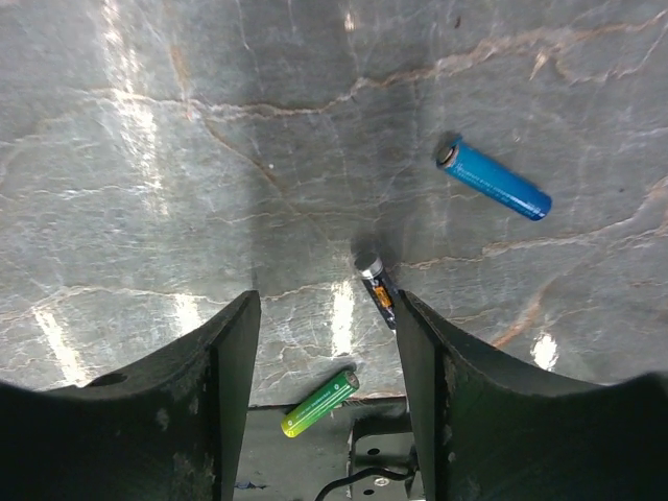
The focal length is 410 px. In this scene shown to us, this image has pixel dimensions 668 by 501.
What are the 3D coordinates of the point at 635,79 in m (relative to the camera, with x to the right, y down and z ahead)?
(0.094, -0.053, 0.125)

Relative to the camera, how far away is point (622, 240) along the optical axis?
159 millimetres

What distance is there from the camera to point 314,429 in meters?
0.204

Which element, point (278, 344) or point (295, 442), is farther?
point (295, 442)

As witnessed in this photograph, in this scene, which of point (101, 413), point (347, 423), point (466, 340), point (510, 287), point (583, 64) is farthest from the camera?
point (347, 423)

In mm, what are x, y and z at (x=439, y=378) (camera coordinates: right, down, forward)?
(24, 28, 89)

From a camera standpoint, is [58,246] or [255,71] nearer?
[255,71]

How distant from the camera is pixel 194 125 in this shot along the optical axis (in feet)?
0.396

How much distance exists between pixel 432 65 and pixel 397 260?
0.068 m

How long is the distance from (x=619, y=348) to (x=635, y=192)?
0.286ft

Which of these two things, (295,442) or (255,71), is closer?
(255,71)

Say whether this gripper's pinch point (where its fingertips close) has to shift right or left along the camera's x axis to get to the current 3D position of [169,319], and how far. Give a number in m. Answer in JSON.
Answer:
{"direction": "left", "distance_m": 0.062}

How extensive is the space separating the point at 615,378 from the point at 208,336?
0.211 meters

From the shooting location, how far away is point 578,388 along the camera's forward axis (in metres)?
0.065

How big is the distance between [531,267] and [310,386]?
109 millimetres

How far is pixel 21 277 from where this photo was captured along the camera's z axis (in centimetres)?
14.3

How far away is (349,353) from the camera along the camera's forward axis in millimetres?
179

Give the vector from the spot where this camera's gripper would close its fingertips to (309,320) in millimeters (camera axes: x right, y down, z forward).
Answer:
(-7, 10, 17)

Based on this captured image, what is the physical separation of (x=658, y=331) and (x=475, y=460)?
0.178 meters

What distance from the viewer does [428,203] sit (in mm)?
142

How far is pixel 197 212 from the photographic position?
136mm

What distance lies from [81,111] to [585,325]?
0.211 meters

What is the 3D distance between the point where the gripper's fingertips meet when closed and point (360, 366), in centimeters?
5.1

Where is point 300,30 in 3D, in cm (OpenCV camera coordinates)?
(-0.9, -6.0, 11.0)

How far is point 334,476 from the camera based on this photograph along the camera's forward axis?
0.227m

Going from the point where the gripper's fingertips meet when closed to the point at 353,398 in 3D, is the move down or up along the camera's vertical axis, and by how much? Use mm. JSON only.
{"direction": "down", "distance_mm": 53}

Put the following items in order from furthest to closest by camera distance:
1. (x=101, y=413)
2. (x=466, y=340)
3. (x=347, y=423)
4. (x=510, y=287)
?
1. (x=347, y=423)
2. (x=510, y=287)
3. (x=466, y=340)
4. (x=101, y=413)
